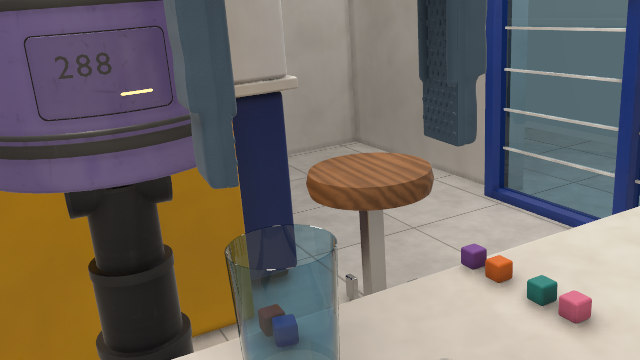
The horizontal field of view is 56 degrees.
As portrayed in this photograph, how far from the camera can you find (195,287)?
222.5 cm

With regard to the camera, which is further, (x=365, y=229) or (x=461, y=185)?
(x=461, y=185)

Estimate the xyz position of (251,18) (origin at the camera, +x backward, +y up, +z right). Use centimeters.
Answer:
(-227.3, 61.1, -25.9)

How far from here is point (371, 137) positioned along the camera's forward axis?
4.845m

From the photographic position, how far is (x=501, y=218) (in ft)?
10.515

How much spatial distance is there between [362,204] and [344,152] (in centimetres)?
281.1

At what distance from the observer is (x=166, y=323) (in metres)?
0.889

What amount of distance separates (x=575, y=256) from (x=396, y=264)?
6.864 feet

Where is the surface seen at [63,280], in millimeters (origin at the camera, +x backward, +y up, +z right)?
(-1997, -334, -852)

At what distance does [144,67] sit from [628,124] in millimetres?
2486

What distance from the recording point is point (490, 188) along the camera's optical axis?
349.7cm

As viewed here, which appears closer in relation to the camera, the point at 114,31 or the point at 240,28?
the point at 114,31

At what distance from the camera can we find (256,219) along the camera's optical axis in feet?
8.283

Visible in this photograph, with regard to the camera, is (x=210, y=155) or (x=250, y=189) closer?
(x=210, y=155)

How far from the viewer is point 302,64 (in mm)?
4691

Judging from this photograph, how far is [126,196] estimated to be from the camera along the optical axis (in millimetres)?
822

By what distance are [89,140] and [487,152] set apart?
3044 millimetres

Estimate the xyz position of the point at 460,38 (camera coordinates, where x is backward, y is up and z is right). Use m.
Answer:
(-0.242, 0.057, 0.057)

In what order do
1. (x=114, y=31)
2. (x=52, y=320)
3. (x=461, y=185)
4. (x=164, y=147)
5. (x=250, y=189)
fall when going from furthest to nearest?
(x=461, y=185)
(x=250, y=189)
(x=52, y=320)
(x=164, y=147)
(x=114, y=31)

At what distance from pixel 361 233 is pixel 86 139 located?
5.365 ft

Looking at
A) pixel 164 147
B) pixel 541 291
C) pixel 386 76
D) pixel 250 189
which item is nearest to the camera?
pixel 541 291

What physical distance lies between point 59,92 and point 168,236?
1.531m

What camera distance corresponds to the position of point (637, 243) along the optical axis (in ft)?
2.343
